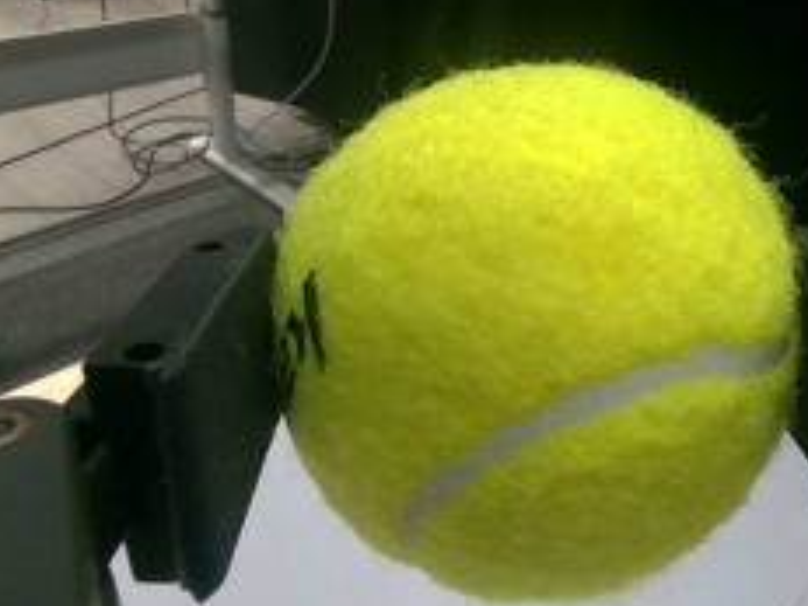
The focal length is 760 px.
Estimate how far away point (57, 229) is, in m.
1.749
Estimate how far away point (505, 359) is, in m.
0.078
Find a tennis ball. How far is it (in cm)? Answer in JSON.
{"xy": [536, 267], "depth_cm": 7.7}
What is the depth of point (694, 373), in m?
0.081
